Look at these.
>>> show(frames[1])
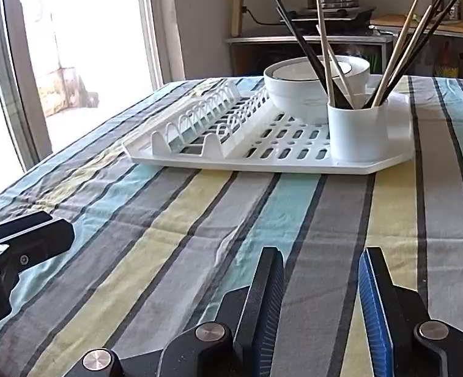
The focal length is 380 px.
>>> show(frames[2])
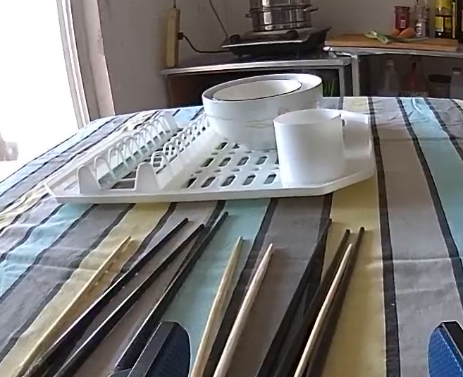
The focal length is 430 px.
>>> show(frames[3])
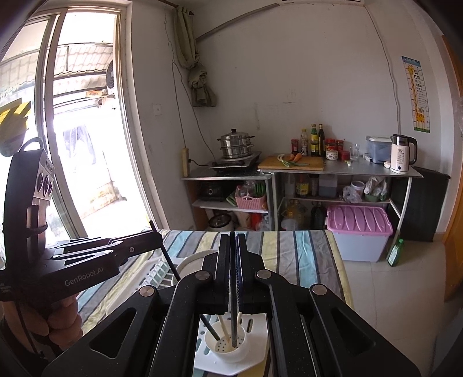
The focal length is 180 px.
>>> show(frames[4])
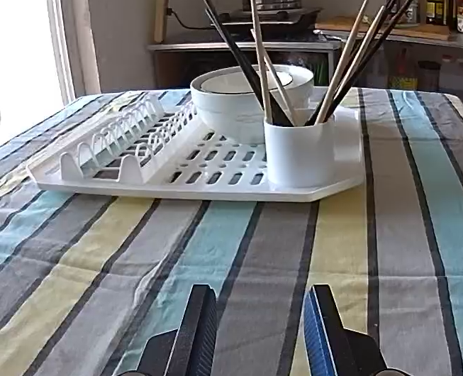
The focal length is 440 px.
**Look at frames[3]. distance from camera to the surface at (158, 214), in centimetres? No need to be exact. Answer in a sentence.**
The depth is 135 cm.

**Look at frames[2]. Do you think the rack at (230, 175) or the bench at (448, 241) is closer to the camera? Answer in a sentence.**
The bench is closest.

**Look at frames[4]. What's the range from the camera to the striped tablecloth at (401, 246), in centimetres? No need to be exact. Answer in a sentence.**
It's roughly 33 cm from the lens.

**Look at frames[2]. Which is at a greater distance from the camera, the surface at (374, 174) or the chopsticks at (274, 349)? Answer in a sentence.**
I'd go with the surface at (374, 174).

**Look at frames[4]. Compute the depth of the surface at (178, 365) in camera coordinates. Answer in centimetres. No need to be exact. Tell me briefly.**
9 cm or so.

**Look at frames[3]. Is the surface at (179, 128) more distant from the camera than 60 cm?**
Yep

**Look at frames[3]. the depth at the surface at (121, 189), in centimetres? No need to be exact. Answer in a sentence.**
It's 298 cm away.

